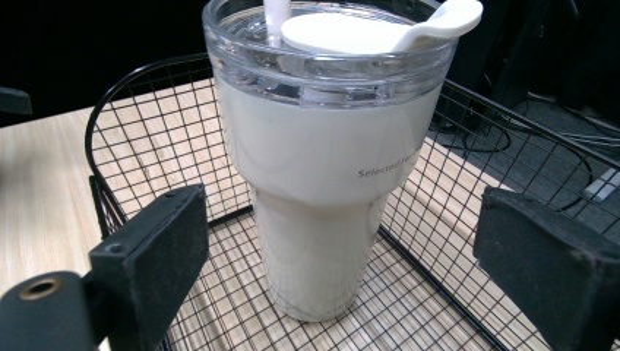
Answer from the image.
> How far back from the lens is the point at (75, 192)?
33.8 cm
> The point at (38, 187) and the point at (388, 68): which of them is farther from the lens?
the point at (38, 187)
> Find which of the point at (474, 310) and the point at (535, 303) lies farther from the camera.
the point at (474, 310)
> How far off is the point at (478, 50) from whoever took this picture?
132.8 cm
> How far does the camera sit from the point at (287, 101)?
10.4 cm
> Give the 3D distance separating the point at (535, 303) and the point at (287, 101).
8.5 cm
> What's the straight distance from the point at (388, 68) over to the point at (75, 192)?
36.9 cm
> From the point at (474, 310), how far is the point at (38, 187)?
44.4 cm
